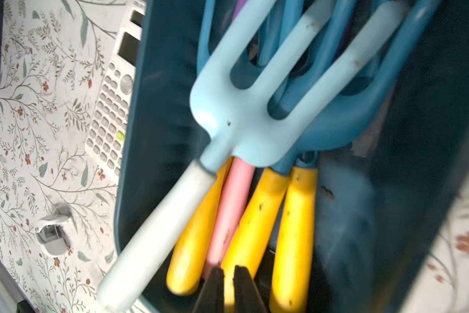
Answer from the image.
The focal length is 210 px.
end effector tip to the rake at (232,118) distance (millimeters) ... 72
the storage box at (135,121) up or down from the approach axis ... up
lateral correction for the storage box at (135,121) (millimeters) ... 66 to the left
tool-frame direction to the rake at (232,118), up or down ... up
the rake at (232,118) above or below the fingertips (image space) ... above
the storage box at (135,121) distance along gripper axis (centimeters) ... 7.4
